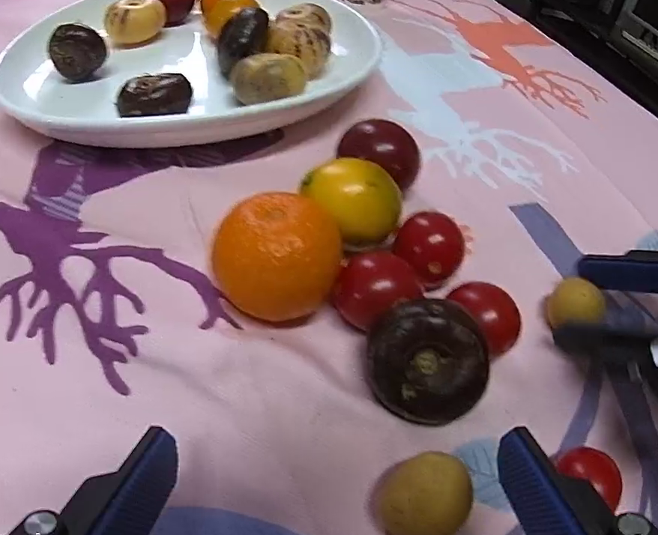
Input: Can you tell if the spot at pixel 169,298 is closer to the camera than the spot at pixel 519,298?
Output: Yep
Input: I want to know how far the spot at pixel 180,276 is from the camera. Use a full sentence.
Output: From the lens, the spot at pixel 180,276 is about 171 millimeters away.
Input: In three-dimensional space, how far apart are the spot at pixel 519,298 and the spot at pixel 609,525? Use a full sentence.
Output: The estimated distance from the spot at pixel 609,525 to the spot at pixel 519,298 is 137 millimeters.
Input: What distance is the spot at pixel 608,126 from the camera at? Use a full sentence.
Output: The spot at pixel 608,126 appears at a camera distance of 309 millimeters.
